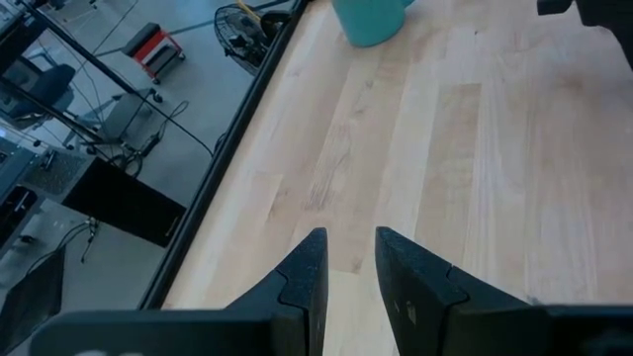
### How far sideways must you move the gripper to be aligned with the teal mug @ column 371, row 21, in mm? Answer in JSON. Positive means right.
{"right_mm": 65}

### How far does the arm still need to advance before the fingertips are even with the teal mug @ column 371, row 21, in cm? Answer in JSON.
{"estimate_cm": 42.9}

